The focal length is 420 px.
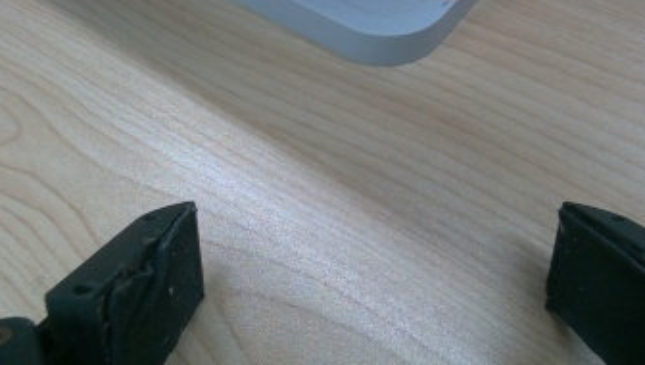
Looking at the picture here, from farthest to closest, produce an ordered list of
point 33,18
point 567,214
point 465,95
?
point 33,18 > point 465,95 > point 567,214

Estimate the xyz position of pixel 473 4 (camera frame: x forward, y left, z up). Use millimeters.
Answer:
(147, -53, 63)

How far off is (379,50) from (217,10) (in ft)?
0.20

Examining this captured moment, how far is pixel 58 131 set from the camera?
0.417 feet

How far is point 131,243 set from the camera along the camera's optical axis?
0.225 ft

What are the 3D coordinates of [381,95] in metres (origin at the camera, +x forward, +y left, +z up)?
(0.129, -0.018, 0.027)

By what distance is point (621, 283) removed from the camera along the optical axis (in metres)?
0.07

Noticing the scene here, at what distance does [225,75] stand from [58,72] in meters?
0.06

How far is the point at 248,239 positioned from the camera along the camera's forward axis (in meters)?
0.11

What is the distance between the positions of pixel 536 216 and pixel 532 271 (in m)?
0.02

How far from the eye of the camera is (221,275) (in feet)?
0.34

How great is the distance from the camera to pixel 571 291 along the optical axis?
7.8cm

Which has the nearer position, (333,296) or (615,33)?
(333,296)

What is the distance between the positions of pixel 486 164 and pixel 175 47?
0.11 m

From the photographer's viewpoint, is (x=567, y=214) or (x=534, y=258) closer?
(x=567, y=214)

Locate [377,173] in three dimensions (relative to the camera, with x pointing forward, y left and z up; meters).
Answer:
(0.115, -0.015, 0.002)

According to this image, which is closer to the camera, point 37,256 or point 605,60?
point 37,256

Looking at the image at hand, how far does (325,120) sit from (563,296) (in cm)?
7.7

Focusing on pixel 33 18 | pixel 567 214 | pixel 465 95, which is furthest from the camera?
pixel 33 18

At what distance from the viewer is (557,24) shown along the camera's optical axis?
142 mm

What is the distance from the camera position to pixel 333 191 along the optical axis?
0.11 meters

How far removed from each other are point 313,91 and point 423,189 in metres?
0.05

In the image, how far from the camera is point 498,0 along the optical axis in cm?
14.8
